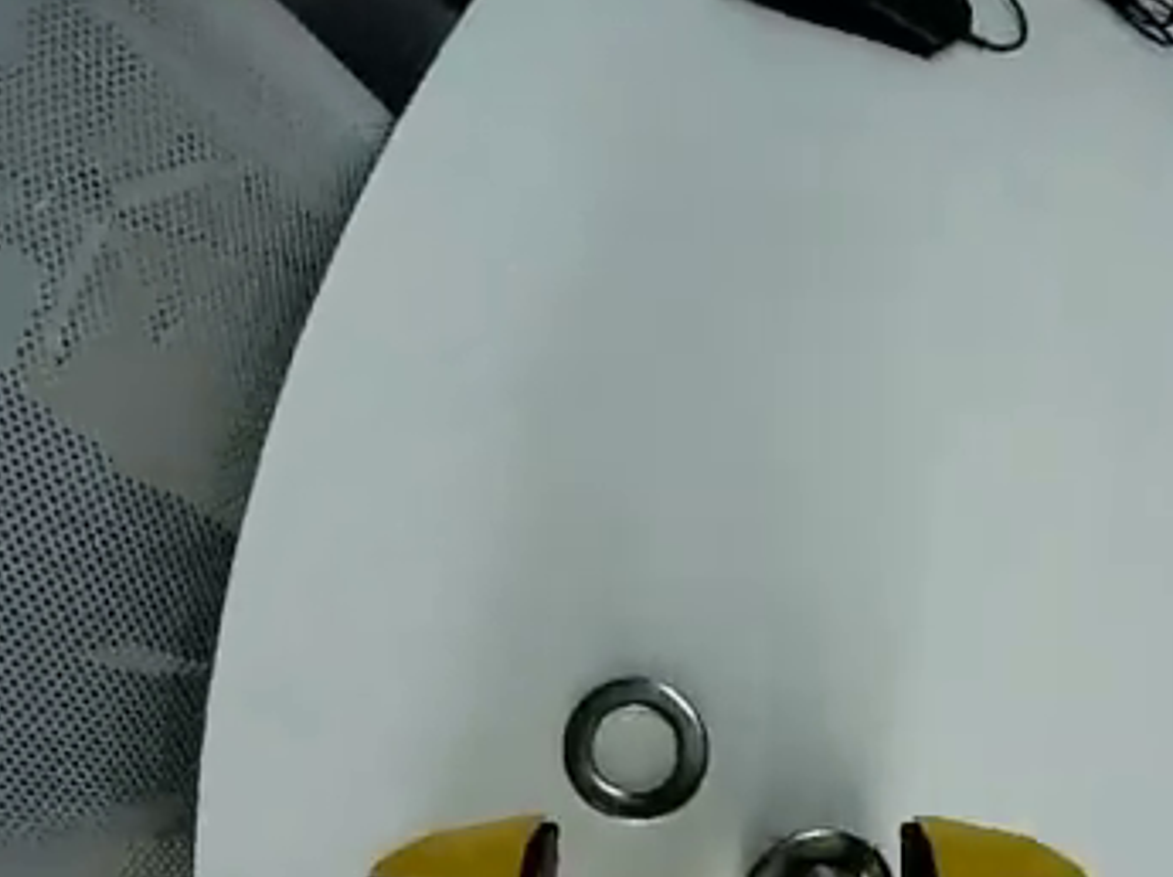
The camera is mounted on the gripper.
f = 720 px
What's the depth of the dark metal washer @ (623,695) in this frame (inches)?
7.1 inches

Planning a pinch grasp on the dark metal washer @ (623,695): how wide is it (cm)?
3.6 centimeters

